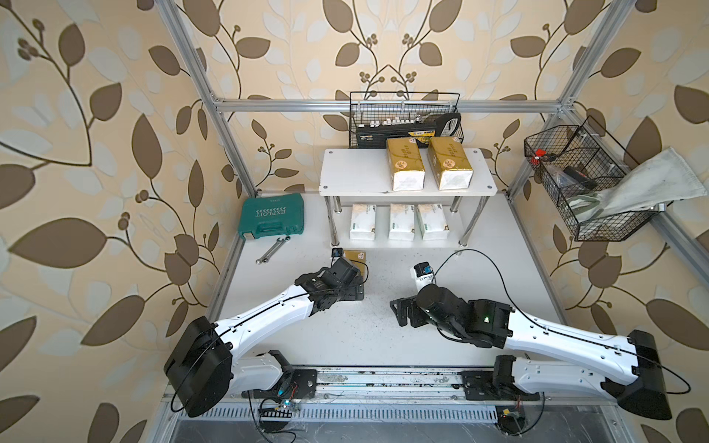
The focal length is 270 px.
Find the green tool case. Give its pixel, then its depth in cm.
(282, 215), 108.8 cm
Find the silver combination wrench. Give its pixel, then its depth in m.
(264, 259), 1.012 m
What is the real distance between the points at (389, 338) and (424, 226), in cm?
39.1
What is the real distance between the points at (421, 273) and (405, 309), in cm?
9.6
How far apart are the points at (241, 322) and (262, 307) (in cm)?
4.7
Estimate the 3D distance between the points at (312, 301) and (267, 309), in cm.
9.0
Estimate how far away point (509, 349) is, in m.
0.504
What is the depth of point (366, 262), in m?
1.007
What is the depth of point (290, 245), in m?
1.071
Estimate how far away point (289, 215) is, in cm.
108.3
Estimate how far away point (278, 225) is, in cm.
106.2
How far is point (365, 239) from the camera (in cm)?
98.1
